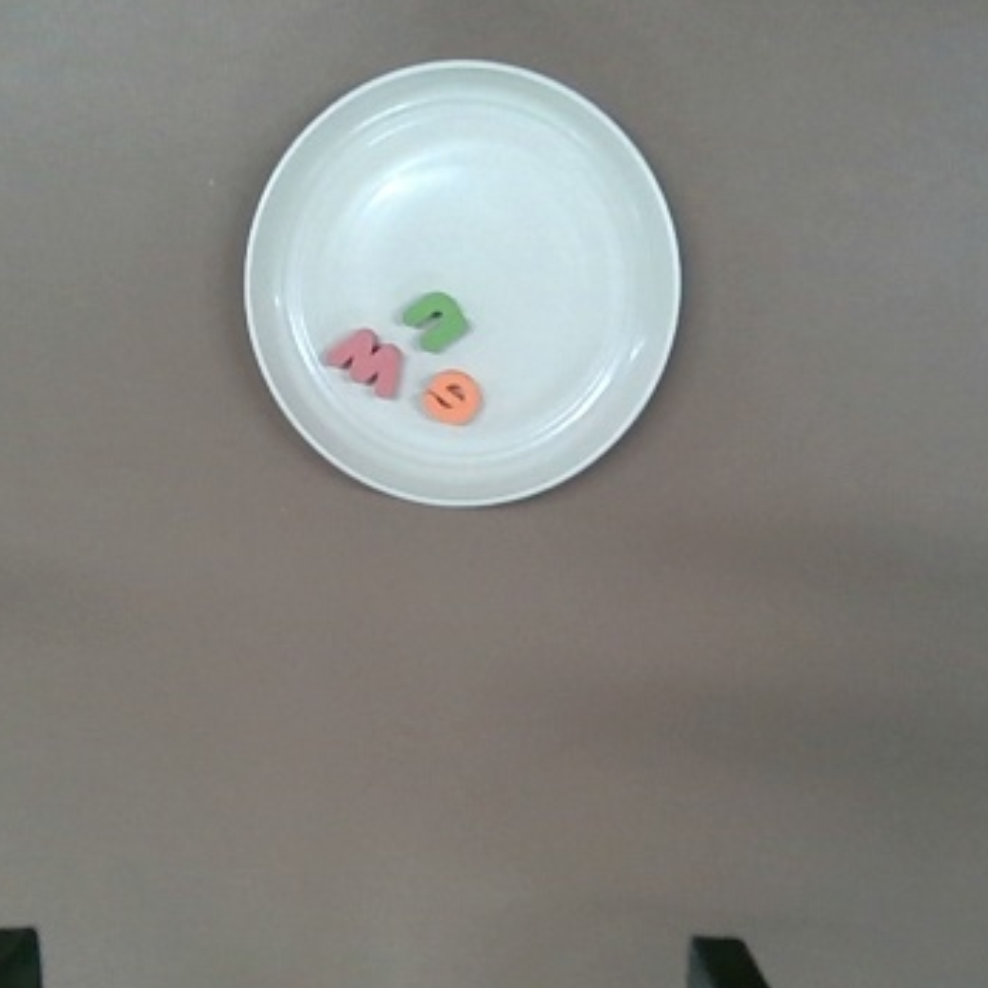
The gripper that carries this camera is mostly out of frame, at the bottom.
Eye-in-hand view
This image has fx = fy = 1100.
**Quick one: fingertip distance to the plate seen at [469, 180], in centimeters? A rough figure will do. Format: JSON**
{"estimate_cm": 41}

